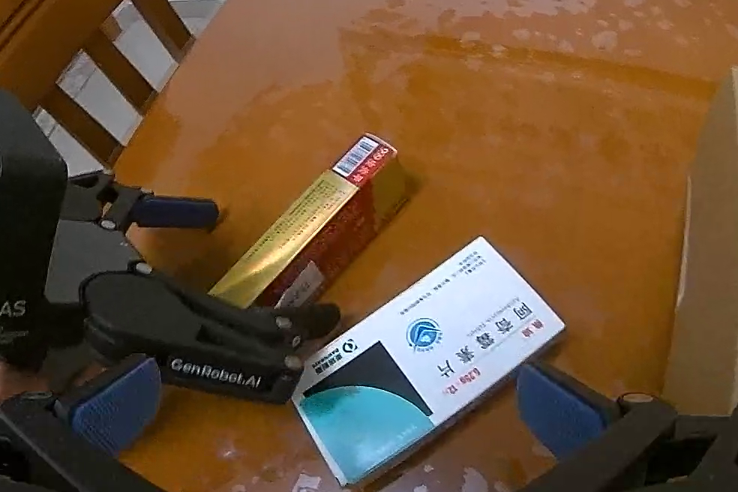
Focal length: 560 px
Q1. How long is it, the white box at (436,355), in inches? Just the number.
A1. 4.6

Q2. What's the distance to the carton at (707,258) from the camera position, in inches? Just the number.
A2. 6.8

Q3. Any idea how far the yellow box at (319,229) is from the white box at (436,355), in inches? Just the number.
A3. 3.2

